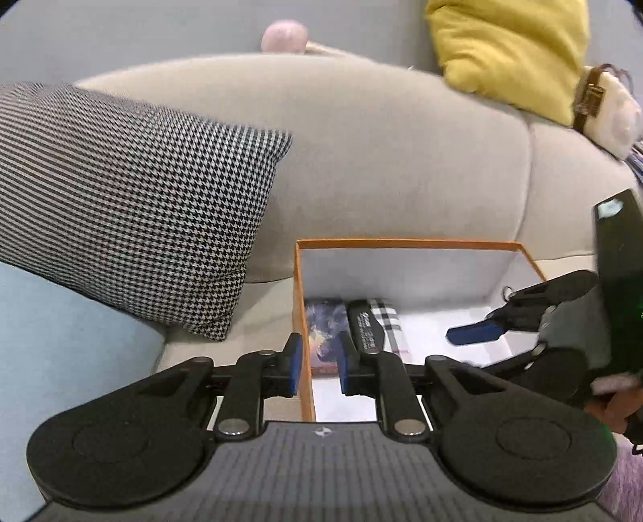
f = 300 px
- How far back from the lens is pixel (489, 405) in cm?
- approx. 6.2 cm
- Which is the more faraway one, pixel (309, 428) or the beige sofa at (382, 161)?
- the beige sofa at (382, 161)
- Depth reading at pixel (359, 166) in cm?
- approx. 38.3 cm
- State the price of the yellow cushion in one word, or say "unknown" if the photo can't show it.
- Unknown
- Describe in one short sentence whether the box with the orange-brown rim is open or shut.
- The box is open.
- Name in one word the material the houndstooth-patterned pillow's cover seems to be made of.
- Fabric
